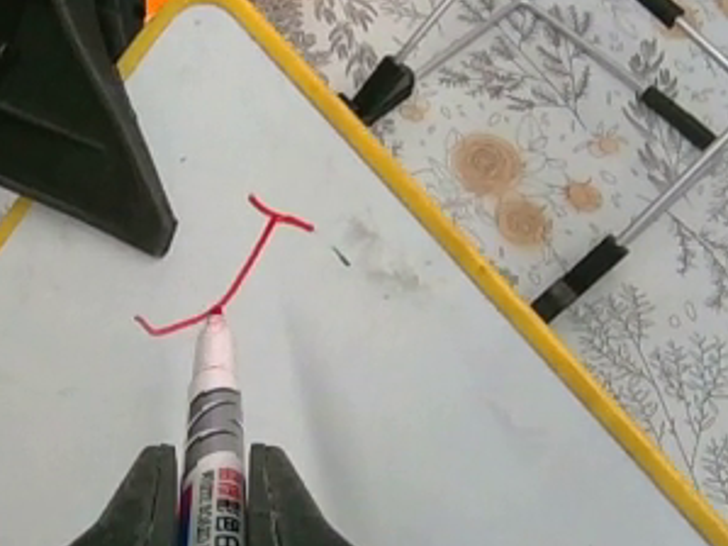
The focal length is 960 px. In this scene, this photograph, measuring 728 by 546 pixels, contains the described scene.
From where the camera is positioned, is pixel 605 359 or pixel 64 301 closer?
pixel 64 301

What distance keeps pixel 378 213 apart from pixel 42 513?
0.499ft

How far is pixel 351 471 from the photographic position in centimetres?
26.4

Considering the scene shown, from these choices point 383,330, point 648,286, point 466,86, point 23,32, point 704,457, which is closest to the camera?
point 383,330

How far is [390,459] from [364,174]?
78 mm

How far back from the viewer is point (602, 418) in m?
0.244

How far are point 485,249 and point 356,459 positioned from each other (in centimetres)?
28.0

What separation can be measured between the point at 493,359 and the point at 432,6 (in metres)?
0.395

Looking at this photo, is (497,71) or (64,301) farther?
(497,71)

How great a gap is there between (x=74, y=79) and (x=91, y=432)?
0.111m

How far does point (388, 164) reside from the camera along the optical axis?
264 millimetres

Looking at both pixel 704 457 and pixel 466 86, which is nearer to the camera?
pixel 704 457

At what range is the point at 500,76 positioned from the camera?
58.3 cm

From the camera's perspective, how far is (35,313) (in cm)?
30.9

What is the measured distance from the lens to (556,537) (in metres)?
0.245

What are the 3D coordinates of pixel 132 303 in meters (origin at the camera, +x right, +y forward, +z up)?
(-0.073, 0.295, -0.009)

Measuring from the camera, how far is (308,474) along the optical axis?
0.267 metres

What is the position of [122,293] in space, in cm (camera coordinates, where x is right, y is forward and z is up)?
(-7.6, 29.6, -0.6)

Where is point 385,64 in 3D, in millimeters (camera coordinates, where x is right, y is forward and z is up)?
(10, 532, 112)

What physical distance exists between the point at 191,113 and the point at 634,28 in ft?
1.307

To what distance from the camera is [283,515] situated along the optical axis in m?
0.111

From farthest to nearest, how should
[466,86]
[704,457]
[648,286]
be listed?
[466,86]
[648,286]
[704,457]

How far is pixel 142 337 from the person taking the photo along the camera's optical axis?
293 millimetres
